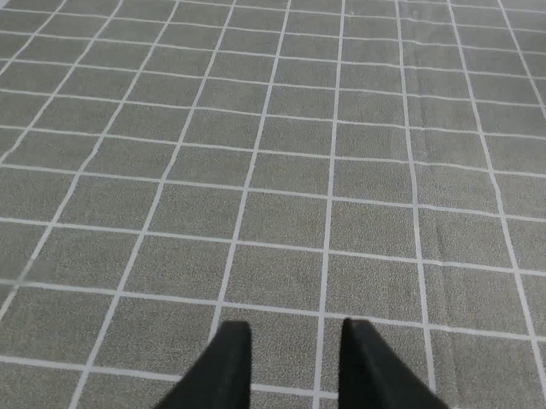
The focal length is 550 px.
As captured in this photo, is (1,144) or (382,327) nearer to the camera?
(382,327)

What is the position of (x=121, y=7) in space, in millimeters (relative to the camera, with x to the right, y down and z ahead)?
(-133, -174, 492)

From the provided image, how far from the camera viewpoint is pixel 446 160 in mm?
347

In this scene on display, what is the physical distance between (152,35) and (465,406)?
0.365 m

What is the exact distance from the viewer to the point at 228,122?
1.213 ft

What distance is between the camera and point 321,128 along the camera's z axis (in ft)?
1.207

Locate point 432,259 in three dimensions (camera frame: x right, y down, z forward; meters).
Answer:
(0.083, 0.028, 0.286)

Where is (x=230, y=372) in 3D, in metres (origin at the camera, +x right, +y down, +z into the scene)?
(-0.007, 0.027, 0.089)

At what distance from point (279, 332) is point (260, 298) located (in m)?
0.022

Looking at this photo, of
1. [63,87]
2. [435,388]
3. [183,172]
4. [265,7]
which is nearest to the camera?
[435,388]

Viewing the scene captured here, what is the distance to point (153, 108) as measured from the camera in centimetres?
38.0

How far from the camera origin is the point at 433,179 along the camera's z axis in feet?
1.090

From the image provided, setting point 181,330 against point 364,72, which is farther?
point 364,72

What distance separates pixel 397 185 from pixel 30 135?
232 mm

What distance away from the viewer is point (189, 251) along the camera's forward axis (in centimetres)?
28.5

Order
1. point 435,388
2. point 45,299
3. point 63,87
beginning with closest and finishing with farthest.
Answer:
point 435,388 < point 45,299 < point 63,87

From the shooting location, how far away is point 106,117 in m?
0.371

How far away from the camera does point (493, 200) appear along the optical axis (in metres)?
0.320

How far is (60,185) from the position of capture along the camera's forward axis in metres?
0.319

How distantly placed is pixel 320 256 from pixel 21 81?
0.859 feet

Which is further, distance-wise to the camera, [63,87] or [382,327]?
[63,87]

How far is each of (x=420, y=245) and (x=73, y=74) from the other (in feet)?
0.914

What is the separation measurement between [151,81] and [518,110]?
0.262 meters
